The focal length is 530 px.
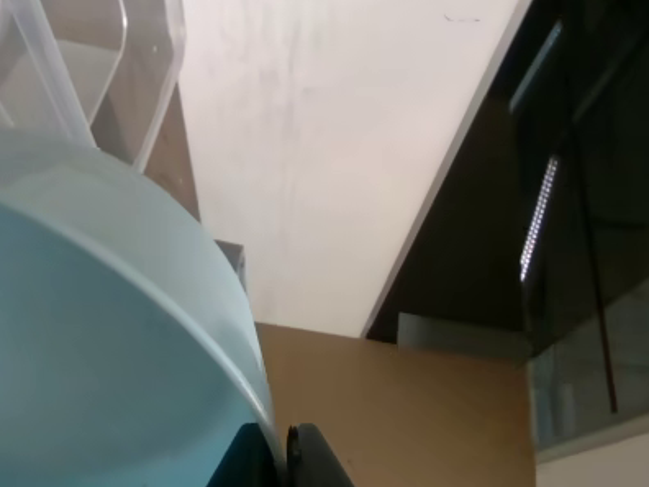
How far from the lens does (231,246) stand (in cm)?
76.3

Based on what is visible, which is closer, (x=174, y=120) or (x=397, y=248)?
(x=174, y=120)

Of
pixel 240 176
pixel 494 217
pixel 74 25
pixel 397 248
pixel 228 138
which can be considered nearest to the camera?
pixel 74 25

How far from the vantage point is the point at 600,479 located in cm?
187.5

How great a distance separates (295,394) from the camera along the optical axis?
1200 mm

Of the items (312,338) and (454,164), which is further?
(312,338)

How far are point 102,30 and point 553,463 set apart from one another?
7.435 feet

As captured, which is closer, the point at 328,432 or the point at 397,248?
the point at 397,248

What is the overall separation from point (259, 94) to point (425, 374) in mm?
847

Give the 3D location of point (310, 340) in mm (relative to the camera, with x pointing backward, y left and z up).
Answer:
(-1267, 35, -231)

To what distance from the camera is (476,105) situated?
0.647 meters

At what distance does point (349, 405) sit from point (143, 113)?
103.6cm

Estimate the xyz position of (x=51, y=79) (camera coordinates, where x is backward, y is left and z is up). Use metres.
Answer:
(-0.169, 0.090, 0.054)

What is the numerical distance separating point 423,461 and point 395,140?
2.546ft

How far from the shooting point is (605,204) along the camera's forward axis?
1.210m

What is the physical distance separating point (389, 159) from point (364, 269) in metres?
0.320

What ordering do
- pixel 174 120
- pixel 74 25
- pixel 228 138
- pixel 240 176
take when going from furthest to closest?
pixel 240 176 > pixel 228 138 > pixel 174 120 > pixel 74 25

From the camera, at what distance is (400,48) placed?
579 mm

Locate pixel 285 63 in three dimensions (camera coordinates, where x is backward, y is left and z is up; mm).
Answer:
(-606, 45, 204)

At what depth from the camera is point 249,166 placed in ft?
2.525

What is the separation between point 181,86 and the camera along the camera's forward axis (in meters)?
0.650

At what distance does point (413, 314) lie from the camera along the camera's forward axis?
132.5cm

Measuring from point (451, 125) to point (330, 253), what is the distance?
365 millimetres
